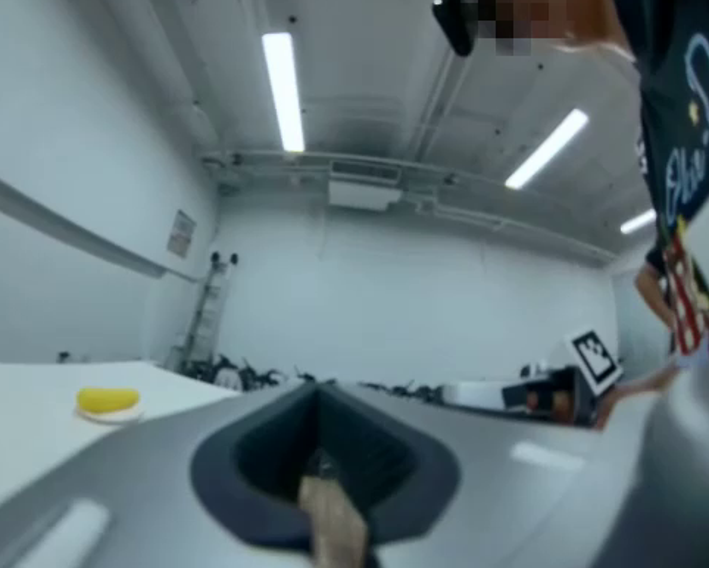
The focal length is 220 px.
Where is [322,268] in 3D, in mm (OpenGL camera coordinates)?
(-457, 225, -3197)

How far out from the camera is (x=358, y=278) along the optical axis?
3.233 metres

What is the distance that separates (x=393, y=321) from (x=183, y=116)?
379.4 centimetres

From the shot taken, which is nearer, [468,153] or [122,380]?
[122,380]

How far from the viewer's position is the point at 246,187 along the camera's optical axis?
320.6 centimetres

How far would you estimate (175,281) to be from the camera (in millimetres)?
2374

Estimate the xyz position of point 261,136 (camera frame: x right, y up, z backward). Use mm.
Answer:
(-1170, 1954, -2383)

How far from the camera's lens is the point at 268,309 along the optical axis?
9.752 feet

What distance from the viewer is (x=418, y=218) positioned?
3560 mm

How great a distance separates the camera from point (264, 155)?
2.689 meters

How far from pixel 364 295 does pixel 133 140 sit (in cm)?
330.2

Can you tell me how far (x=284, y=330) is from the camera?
2.951 meters

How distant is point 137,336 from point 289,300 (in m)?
1.991

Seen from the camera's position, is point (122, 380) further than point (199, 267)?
No

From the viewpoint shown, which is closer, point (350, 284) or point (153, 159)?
point (153, 159)

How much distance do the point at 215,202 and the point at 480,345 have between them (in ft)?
15.570

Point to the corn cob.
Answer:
(109, 399)

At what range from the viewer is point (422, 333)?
3.192 m
